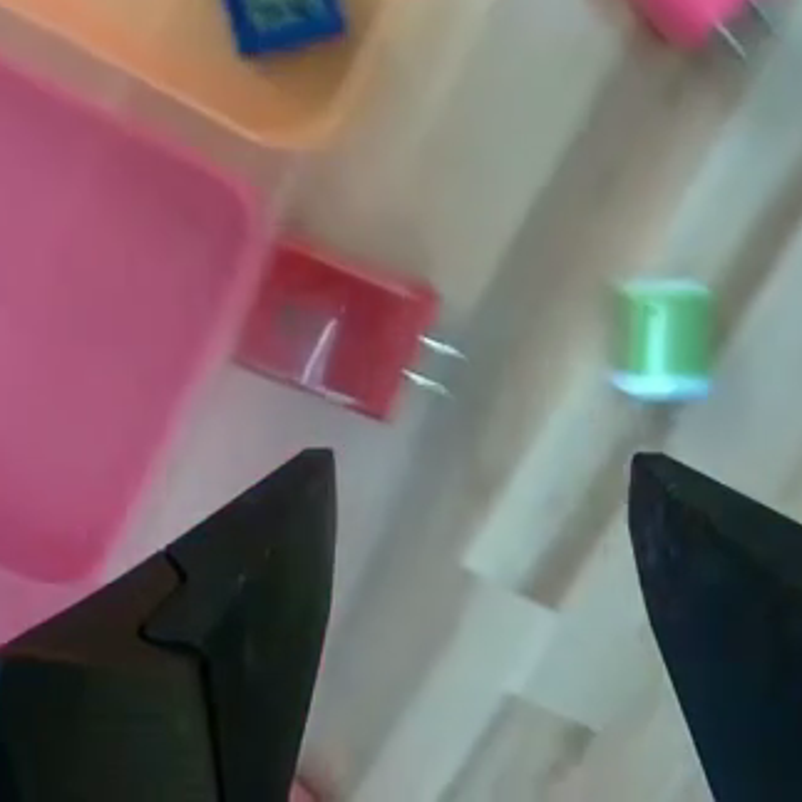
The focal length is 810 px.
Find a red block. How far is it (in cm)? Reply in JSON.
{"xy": [333, 333], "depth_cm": 25.7}
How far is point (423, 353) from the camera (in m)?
0.286
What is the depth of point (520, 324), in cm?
28.5
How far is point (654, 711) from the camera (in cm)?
32.6
